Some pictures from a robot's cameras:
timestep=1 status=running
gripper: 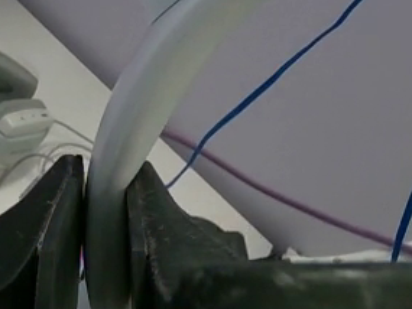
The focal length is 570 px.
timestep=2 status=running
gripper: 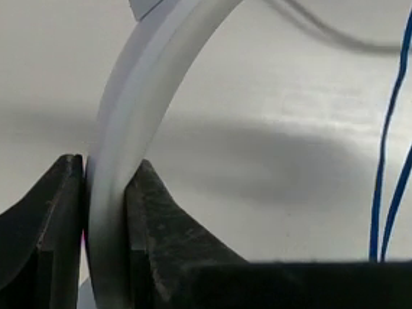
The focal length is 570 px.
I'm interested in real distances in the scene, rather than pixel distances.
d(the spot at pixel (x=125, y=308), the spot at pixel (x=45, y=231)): 4.2 centimeters
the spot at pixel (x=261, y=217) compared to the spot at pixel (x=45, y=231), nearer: the spot at pixel (x=45, y=231)
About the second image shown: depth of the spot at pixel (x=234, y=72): 34.3 centimeters
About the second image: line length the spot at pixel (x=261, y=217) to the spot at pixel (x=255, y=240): 1.4 centimeters
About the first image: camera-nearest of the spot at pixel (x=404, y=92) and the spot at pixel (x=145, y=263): the spot at pixel (x=145, y=263)
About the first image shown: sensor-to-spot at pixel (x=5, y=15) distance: 88.1 centimeters
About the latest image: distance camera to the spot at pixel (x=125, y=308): 12.7 centimeters
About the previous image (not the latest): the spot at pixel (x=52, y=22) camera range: 93.5 centimeters
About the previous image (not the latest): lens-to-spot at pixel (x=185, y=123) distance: 92.6 centimeters
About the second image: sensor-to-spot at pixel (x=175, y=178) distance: 33.7 centimeters
